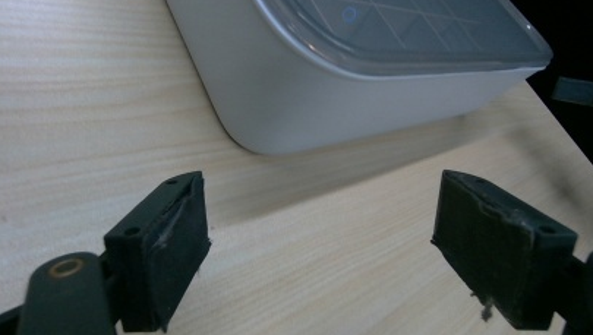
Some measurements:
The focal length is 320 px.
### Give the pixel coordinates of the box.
338,84

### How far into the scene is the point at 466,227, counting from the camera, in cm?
8.3 cm.

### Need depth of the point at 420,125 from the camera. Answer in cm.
29.1 cm.

